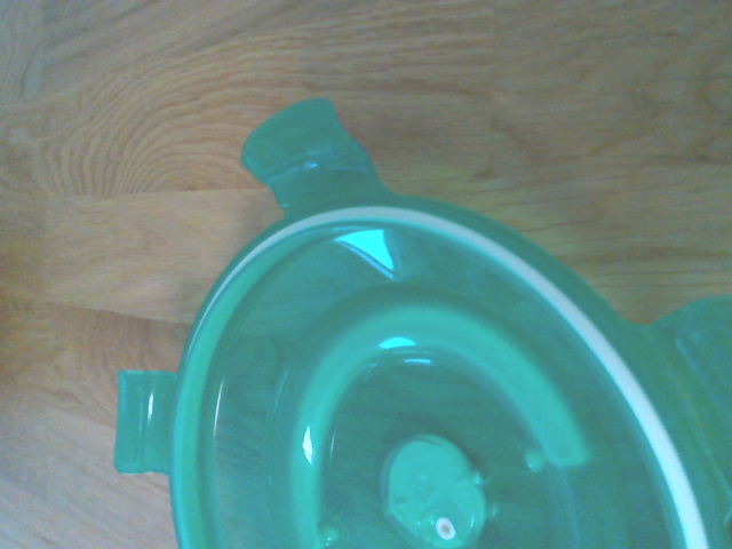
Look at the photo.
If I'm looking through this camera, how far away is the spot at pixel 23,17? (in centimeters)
Roughly 33 cm
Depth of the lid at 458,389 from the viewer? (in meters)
Roughly 0.18 m
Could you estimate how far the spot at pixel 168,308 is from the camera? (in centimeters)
Roughly 27 cm
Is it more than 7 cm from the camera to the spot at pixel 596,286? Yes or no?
Yes
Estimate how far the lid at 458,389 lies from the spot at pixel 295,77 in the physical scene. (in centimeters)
Roughly 11 cm
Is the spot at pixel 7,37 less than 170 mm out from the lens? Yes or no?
No
